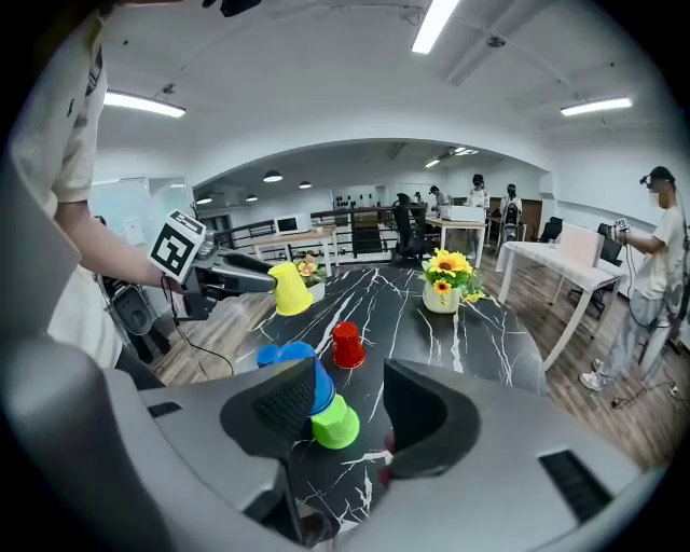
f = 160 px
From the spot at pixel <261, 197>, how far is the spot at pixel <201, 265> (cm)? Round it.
572 centimetres
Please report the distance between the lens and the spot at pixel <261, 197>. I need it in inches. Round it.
179 inches
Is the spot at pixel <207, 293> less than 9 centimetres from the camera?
No
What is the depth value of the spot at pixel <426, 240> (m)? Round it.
2.27 metres
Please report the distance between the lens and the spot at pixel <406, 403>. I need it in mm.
78 millimetres
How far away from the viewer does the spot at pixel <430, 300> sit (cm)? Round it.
45 centimetres
